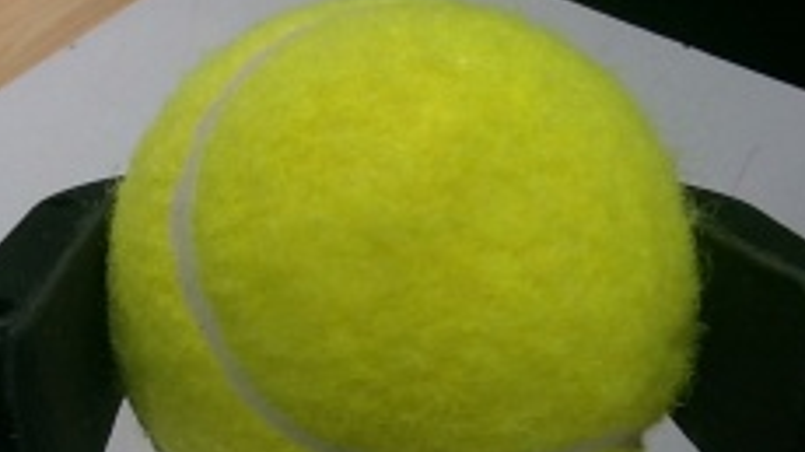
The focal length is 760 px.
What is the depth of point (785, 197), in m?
0.34
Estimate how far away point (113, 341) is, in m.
0.10
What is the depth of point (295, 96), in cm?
8.1
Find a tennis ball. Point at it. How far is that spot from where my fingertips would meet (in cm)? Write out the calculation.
Where the fingertips would meet: pixel (368, 264), depth ≈ 10.8 cm
Tennis ball: pixel (404, 261), depth ≈ 7.6 cm
Forward = object depth - fingertip depth = 7.6 - 10.8 = -3.2 cm
Right of the fingertips ≈ 0.2 cm
Down from the fingertips ≈ 0.1 cm
Straight-line distance = √(forward² + right² + down²) = √((-3.2)² + 0.2² + 0.1²) = 3.2 cm
